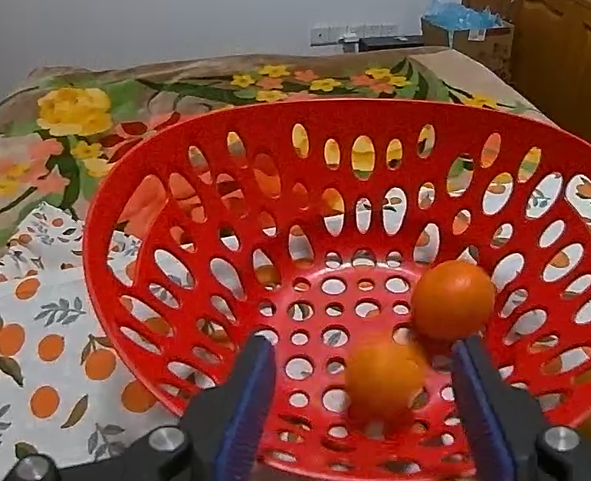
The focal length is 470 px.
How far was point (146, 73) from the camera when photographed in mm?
1200

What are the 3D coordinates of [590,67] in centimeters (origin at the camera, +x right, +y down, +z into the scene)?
(98.8, -59.6, 129.7)

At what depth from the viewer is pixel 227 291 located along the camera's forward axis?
0.252 m

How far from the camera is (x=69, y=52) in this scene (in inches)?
70.19

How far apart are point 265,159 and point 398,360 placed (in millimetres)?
155

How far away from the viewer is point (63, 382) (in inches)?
9.57

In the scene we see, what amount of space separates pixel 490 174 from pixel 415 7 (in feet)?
6.810

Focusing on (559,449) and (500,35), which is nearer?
(559,449)

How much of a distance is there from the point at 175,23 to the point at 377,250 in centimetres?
188.3

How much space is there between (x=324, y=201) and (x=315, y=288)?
63 mm

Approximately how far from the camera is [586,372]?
146 millimetres

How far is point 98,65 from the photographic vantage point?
186.0 centimetres

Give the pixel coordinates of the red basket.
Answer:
[369, 208]

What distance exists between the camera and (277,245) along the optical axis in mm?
286

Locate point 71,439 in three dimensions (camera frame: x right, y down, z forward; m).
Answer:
(-0.123, 0.105, 0.216)

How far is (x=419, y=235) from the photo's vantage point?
0.291m

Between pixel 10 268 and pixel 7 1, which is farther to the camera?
pixel 7 1

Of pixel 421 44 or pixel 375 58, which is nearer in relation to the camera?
pixel 375 58
